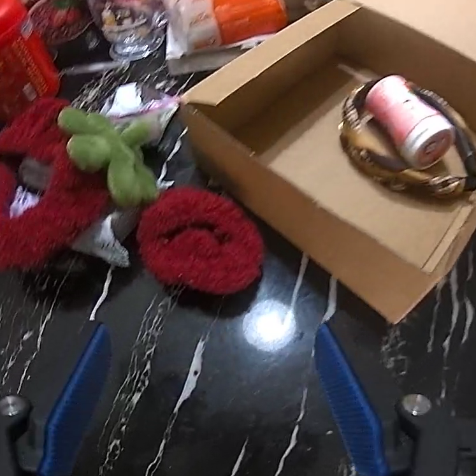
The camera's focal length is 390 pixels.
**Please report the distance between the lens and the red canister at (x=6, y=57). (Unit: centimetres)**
38.4

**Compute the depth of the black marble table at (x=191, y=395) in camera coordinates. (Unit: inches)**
10.4

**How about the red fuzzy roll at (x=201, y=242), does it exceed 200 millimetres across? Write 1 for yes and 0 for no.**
0

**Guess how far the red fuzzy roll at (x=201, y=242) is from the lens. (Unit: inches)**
11.4

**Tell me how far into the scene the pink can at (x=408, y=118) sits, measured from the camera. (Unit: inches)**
12.1

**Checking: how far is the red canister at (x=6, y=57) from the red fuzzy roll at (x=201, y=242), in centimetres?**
32.3

